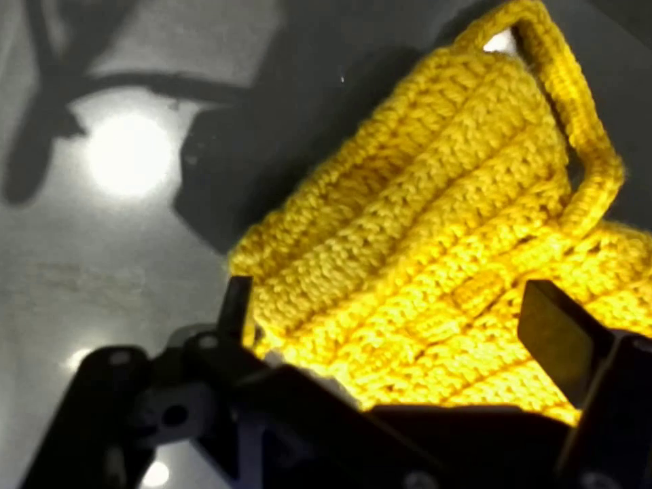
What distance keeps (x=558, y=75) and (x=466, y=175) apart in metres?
0.06

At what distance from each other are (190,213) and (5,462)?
0.496 ft

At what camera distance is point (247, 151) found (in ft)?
0.67

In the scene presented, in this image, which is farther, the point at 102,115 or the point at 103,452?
the point at 102,115

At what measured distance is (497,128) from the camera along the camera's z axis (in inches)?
7.59

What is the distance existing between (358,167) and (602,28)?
12.5 centimetres

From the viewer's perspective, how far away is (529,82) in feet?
0.62

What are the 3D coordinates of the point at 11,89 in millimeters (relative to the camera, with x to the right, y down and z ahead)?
(-115, -57, 176)

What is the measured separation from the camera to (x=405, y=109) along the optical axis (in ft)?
0.62

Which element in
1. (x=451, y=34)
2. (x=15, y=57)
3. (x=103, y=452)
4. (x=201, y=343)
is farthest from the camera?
(x=451, y=34)

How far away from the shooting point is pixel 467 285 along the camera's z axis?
8.22 inches

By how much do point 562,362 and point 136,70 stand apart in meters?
0.17

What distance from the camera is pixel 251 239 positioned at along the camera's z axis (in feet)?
0.65

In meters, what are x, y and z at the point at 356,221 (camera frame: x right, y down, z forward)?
(0.012, -0.009, 0.190)

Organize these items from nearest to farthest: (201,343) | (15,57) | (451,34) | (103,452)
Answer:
(103,452) < (201,343) < (15,57) < (451,34)

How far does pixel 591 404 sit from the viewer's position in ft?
0.30

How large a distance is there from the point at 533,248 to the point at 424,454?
0.15 meters

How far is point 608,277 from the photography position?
0.21 metres

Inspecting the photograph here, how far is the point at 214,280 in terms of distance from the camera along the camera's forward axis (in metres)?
0.22

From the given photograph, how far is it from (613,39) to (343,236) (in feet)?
0.49

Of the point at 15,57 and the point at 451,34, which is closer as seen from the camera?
the point at 15,57

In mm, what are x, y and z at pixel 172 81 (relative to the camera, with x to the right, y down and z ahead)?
(-59, -62, 188)
